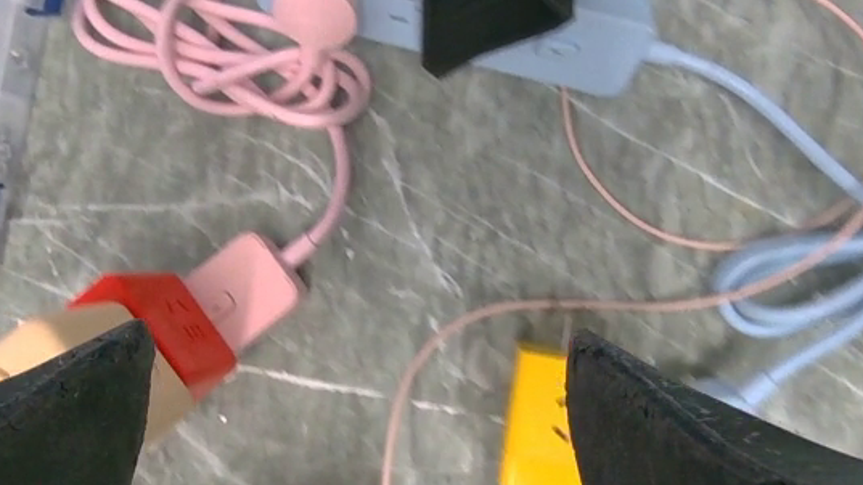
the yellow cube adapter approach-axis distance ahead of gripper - 3 centimeters.
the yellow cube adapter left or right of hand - Right.
